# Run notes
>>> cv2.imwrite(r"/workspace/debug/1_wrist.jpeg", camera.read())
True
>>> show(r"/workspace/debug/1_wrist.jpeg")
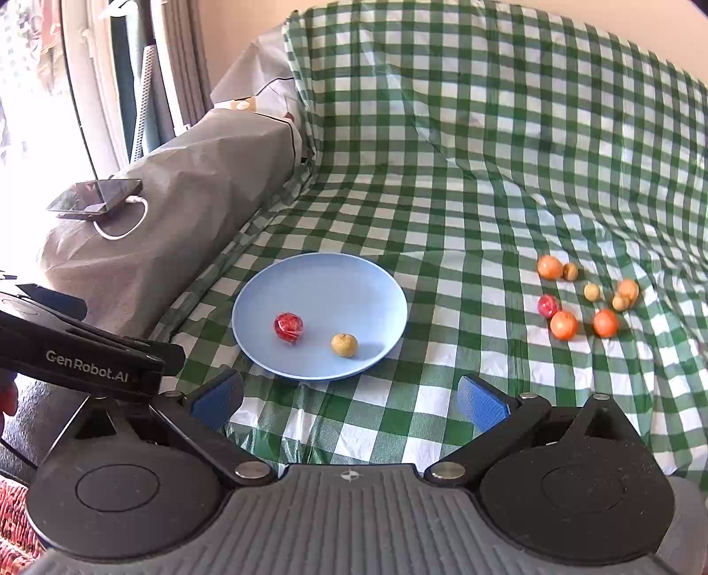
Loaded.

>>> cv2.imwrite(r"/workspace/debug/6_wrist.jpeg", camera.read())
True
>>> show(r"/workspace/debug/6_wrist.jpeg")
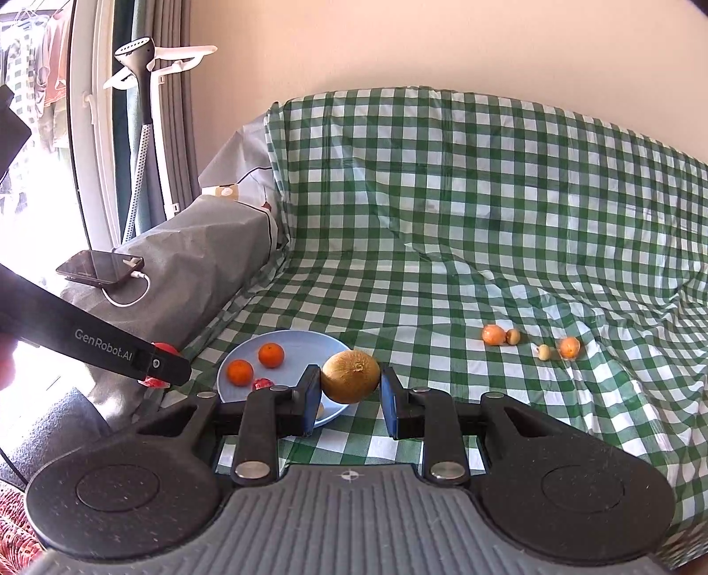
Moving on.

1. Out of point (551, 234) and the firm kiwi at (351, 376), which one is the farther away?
Probably point (551, 234).
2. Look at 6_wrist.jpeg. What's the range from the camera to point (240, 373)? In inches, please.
16.7 inches or so.
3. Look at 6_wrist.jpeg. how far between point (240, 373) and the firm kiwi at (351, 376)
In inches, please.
I'd say 13.2 inches.
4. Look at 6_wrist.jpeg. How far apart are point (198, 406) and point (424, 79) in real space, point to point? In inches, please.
I'd say 38.2 inches.
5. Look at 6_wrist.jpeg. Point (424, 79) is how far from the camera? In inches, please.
Estimated at 30.3 inches.
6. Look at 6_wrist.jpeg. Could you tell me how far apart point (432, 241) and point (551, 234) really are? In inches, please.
approx 11.9 inches
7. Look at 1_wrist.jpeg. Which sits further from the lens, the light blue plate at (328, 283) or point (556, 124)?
That's point (556, 124).
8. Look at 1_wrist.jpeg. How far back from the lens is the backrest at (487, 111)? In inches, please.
Somewhere near 22.0 inches.
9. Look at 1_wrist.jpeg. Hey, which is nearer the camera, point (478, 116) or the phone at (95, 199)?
the phone at (95, 199)
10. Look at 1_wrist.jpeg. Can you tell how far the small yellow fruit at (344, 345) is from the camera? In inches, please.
Roughly 13.0 inches.
